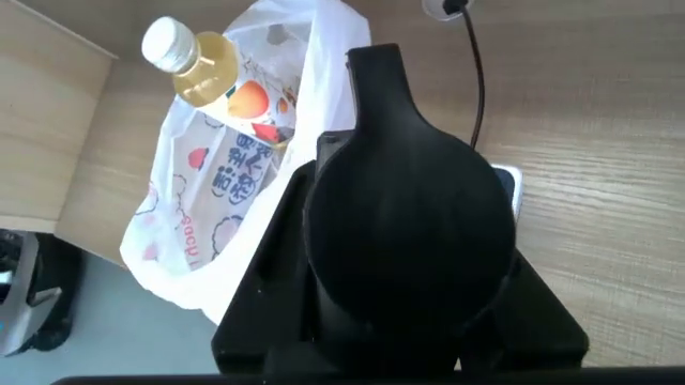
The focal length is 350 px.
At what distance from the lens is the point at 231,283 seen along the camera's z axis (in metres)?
0.323

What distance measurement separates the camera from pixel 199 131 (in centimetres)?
43.6
